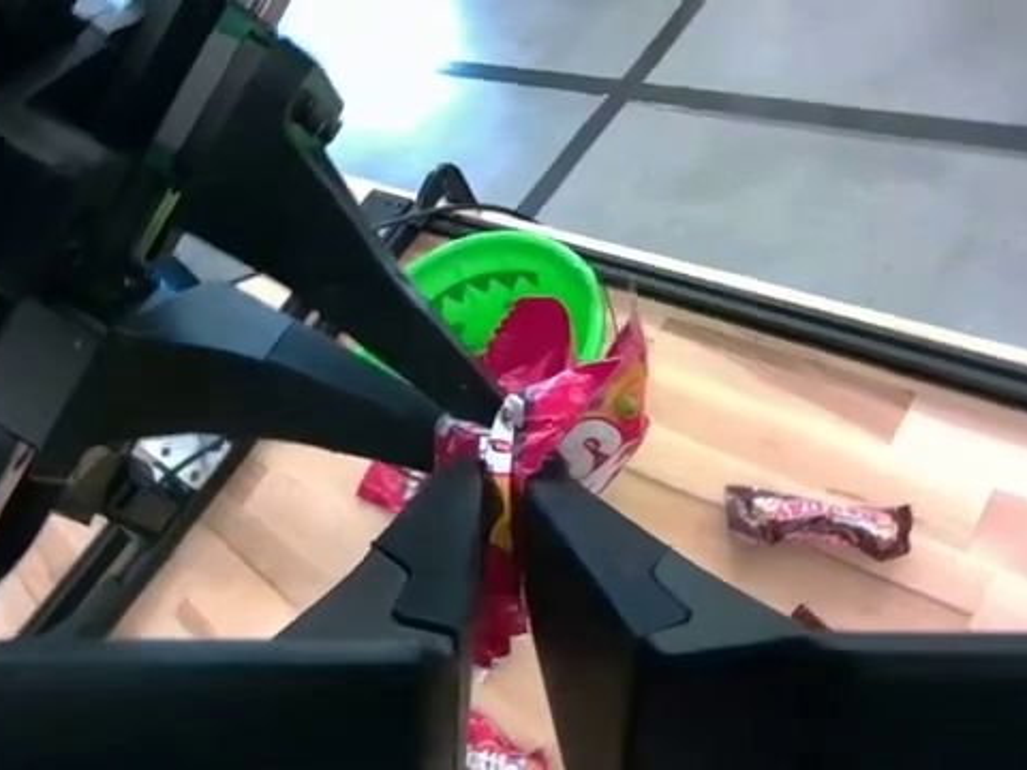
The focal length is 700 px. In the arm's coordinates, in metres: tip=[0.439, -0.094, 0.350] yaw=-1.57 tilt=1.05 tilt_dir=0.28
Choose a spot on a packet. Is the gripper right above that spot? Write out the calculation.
Packet: at (589, 418)
Where the gripper would land: (760, 768)
Offset right in the image ≈ 0.013 m, ignoring height (the point only appears left of the landing spot because of the viewpoint)
Offset up in the image ≈ 0.014 m
Image right, in the arm's axes = (cos(yaw), sin(yaw)) = (cos(-1.57), sin(-1.57)) = (0.001, -1.000)
Image up, in the arm's axes = (-sin(yaw), cos(yaw)) = (1.000, 0.001)
Move = offset right × image right + offset up × image up = 0.013 × (0.001, -1.000) + 0.014 × (1.000, 0.001) = (0.014, -0.013) m
Goal = tip + move = (0.439, -0.094) + (0.014, -0.013) = (0.453, -0.107) m
Length of the move = √(0.014² + (-0.013)²) = 0.019 m
Lined up (within 0.02 m)? 0.019 < 0.02, so yes
